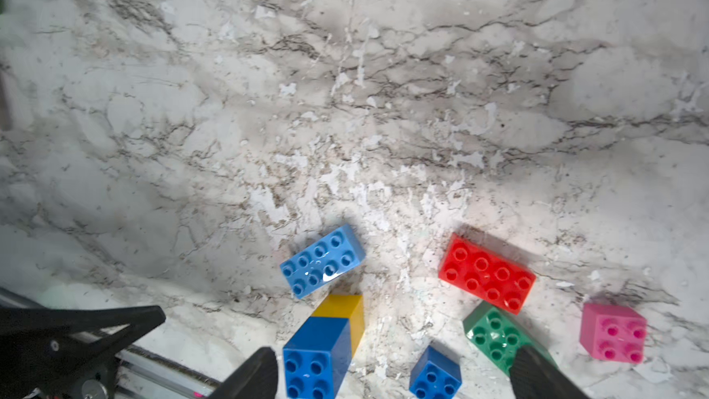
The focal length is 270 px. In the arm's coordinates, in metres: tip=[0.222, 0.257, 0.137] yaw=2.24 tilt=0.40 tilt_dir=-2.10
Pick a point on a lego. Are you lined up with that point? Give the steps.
Lego: pixel (487, 273)
Where the gripper would land: (412, 259)
Error right in the image ≈ 0.057 m
Error up in the image ≈ -0.003 m
Image right, in the arm's axes = (cos(yaw), sin(yaw)) = (cos(2.24), sin(2.24)) = (-0.620, 0.784)
Image up, in the arm's axes = (-sin(yaw), cos(yaw)) = (-0.784, -0.620)
Move = error right × image right + error up × image up = 0.057 × (-0.620, 0.784) + (-0.003) × (-0.784, -0.620) = (-0.033, 0.047) m
Goal = tip + move = (0.222, 0.257) + (-0.033, 0.047) = (0.189, 0.304) m
Distance to move = √((-0.033)² + 0.047²) = 0.057 m
Lined up (within 0.02 m)? 0.057 ≥ 0.02, so no
